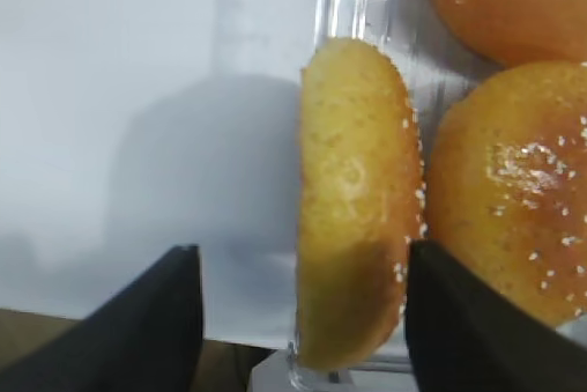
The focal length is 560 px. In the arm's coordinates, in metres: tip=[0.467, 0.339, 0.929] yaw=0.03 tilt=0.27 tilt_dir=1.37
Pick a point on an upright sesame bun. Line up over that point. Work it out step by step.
Upright sesame bun: pixel (357, 202)
Where the gripper would land: (300, 295)
Offset right in the image ≈ 0.013 m
Offset up in the image ≈ 0.021 m
Image right, in the arm's axes = (cos(yaw), sin(yaw)) = (cos(0.03), sin(0.03)) = (1.000, 0.030)
Image up, in the arm's axes = (-sin(yaw), cos(yaw)) = (-0.030, 1.000)
Move = offset right × image right + offset up × image up = 0.013 × (1.000, 0.030) + 0.021 × (-0.030, 1.000) = (0.012, 0.021) m
Target = tip + move = (0.467, 0.339) + (0.012, 0.021) = (0.479, 0.360) m
Length of the move = √(0.012² + 0.021²) = 0.024 m
Lined up before the move (within 0.02 m)? 0.024 ≥ 0.02, so no
